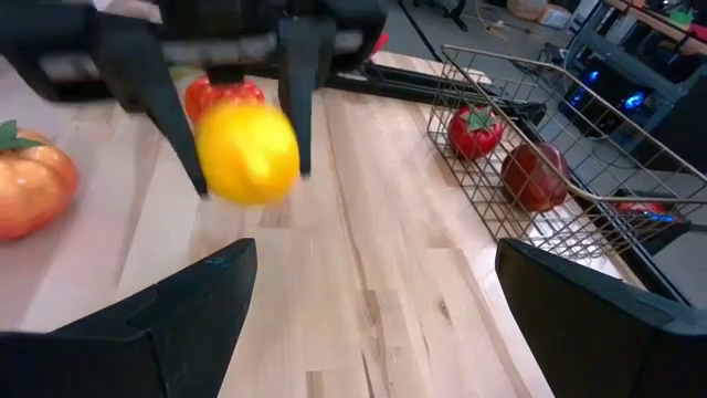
more distant of the yellow lemon / the red tomato seen at <202, 94>:
red tomato
the yellow lemon measured width (millimeters):
46
the dark red apple seen at <534, 186> ↔ the yellow lemon seen at <246, 142> distance (millimeters):
374
